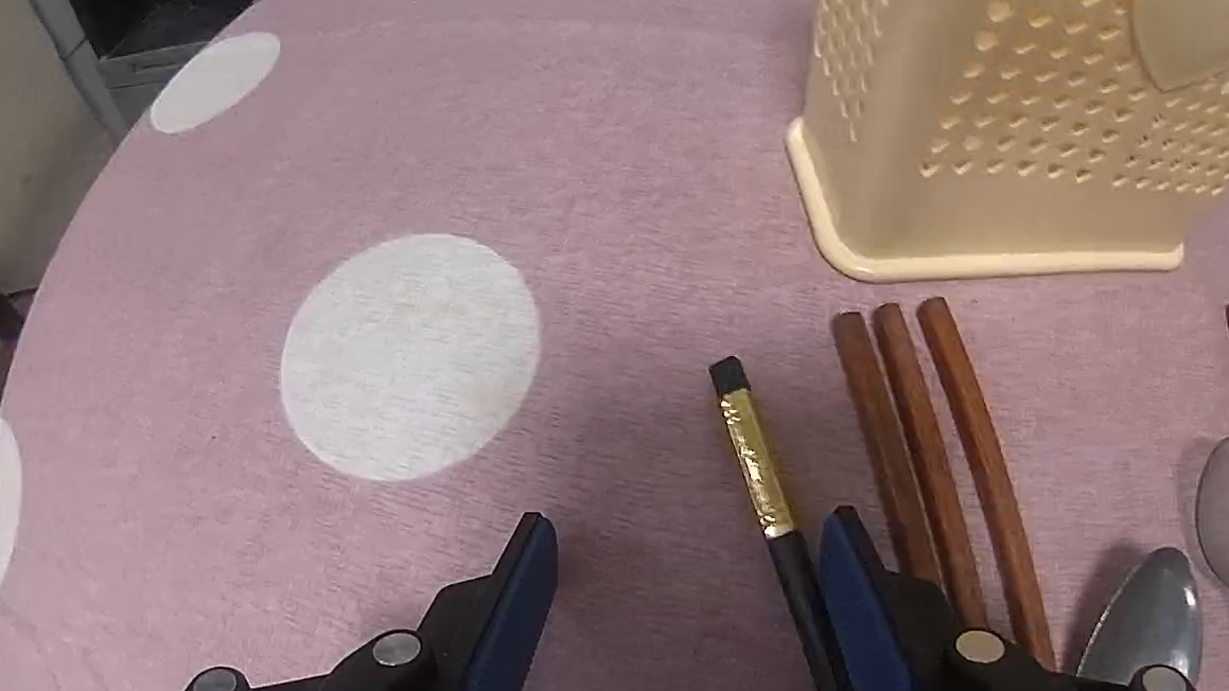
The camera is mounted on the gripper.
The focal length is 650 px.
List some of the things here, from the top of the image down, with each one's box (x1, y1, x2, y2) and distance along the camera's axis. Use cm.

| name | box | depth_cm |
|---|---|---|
| brown wooden chopstick | [874, 303, 987, 628] | 13.5 |
| brown wooden chopstick | [830, 311, 942, 583] | 13.6 |
| metal spoon | [1077, 547, 1202, 684] | 10.0 |

